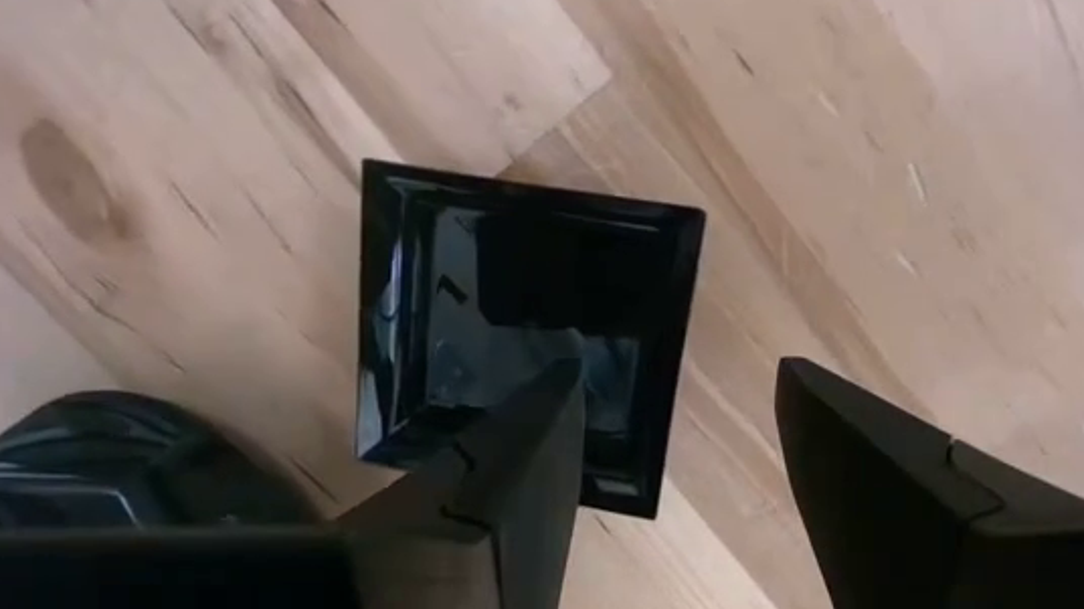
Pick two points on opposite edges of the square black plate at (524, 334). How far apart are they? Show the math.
Actual size ≈ 6.3 cm
Edge pixels: (360, 317), (680, 364)
Apparent size = √((680 − 360)² + (364 − 317)²) = 323 px
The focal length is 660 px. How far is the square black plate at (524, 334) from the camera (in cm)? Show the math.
Depth = focal length × actual size ÷ apparent size = 660 × 6.3 ÷ 323 = 12.9 cm
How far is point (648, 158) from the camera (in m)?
0.128
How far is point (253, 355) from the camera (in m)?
0.150
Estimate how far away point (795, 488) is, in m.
0.097
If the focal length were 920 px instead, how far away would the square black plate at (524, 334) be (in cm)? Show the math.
Depth = focal length × actual size ÷ apparent size = 920 × 6.3 ÷ 323 = 17.9 cm
